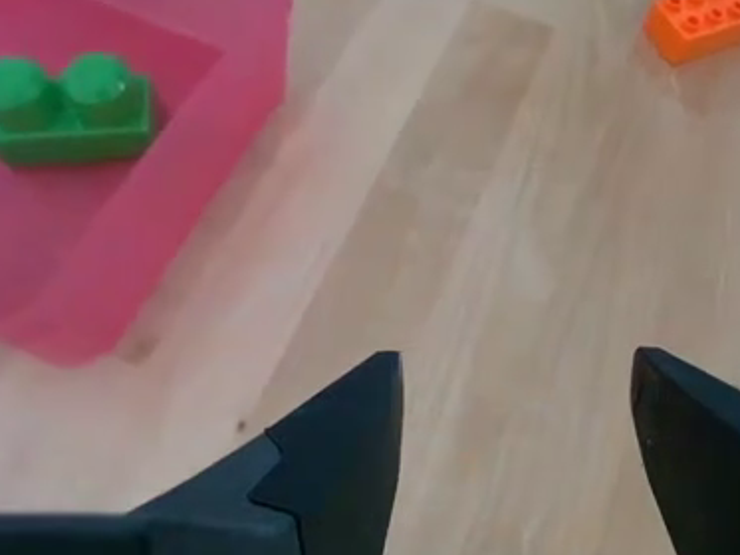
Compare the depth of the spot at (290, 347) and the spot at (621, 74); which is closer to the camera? The spot at (290, 347).
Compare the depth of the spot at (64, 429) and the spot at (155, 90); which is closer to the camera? The spot at (64, 429).
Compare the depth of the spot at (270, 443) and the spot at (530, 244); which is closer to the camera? The spot at (270, 443).
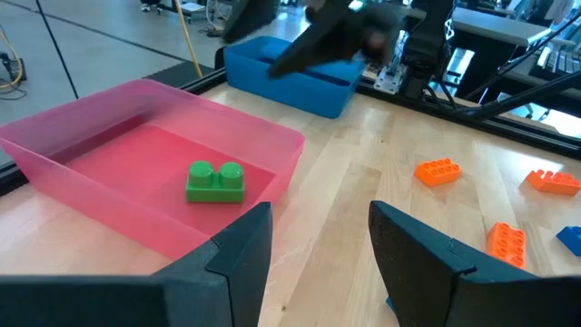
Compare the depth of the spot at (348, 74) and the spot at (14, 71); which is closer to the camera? The spot at (348, 74).
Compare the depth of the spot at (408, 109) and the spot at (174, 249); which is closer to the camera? The spot at (174, 249).
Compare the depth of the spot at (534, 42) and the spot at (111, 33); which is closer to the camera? The spot at (534, 42).
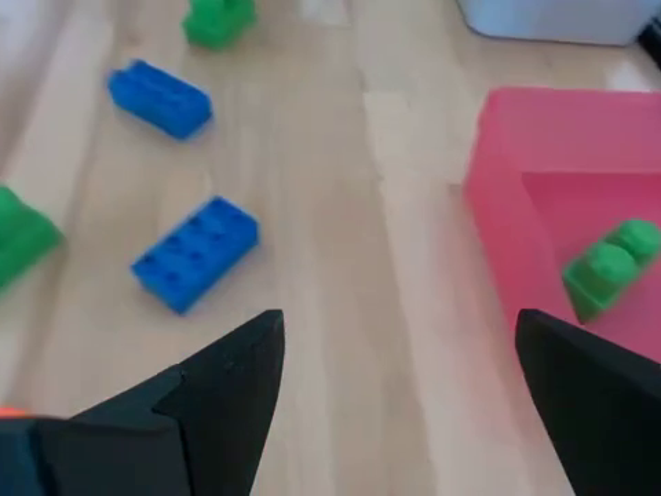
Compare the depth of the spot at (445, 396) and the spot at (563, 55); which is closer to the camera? The spot at (445, 396).
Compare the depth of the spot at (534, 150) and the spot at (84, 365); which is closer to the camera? The spot at (84, 365).
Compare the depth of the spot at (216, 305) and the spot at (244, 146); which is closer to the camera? The spot at (216, 305).
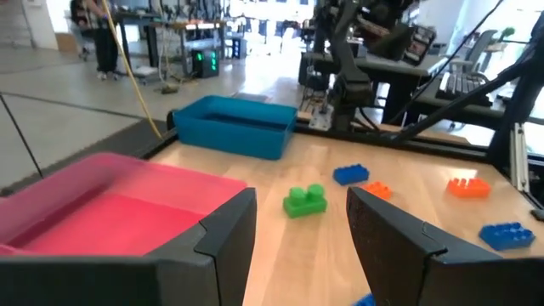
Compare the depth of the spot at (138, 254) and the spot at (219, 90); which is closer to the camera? The spot at (138, 254).
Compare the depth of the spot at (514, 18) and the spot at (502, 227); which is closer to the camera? The spot at (502, 227).
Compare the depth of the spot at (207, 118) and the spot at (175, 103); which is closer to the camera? The spot at (207, 118).
